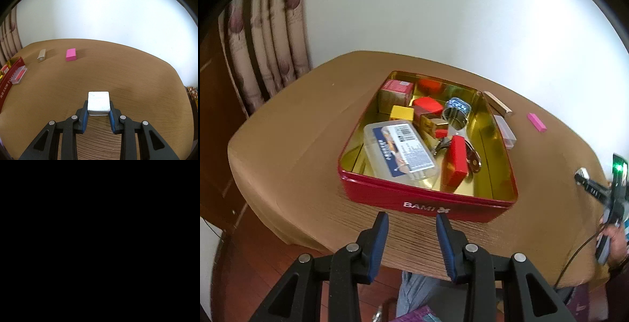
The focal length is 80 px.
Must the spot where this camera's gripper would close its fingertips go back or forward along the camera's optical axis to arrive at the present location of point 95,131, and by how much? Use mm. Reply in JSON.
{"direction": "back", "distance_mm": 27}

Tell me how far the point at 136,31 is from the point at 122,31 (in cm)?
7.5

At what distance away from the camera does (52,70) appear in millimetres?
187

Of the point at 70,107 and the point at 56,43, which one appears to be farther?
the point at 56,43

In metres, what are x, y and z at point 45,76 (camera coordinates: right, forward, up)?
(-0.143, 0.172, 0.020)

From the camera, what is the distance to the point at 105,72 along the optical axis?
0.188 meters

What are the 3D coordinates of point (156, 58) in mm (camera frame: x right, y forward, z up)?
(301, 288, 127)

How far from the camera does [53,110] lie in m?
0.116

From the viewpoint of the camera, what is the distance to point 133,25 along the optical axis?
0.269 meters

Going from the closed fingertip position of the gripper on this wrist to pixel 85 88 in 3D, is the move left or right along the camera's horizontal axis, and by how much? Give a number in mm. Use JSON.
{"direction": "left", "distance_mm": 27}

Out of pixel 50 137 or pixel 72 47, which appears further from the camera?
pixel 72 47

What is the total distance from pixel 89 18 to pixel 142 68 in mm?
370

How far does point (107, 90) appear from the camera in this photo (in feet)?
0.506

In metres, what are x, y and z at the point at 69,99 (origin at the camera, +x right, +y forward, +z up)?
(-0.054, 0.135, -0.030)

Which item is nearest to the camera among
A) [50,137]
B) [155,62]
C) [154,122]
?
[50,137]

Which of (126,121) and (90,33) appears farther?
(90,33)

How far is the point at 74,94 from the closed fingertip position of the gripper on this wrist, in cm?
5.1

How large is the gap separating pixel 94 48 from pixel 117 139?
298 millimetres

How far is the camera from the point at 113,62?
8.67 inches

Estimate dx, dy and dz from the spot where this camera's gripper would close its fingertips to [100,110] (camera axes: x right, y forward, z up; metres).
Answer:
(0.002, -0.041, 0.005)

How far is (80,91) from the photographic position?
0.490 ft

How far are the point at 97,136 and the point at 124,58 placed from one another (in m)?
0.247

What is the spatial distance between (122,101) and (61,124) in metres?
0.112

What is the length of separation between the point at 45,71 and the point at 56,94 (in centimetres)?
9.7

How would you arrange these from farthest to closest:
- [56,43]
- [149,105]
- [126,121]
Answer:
[56,43]
[149,105]
[126,121]

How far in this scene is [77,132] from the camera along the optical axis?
0.204ft

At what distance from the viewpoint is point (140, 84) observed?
16.9 cm
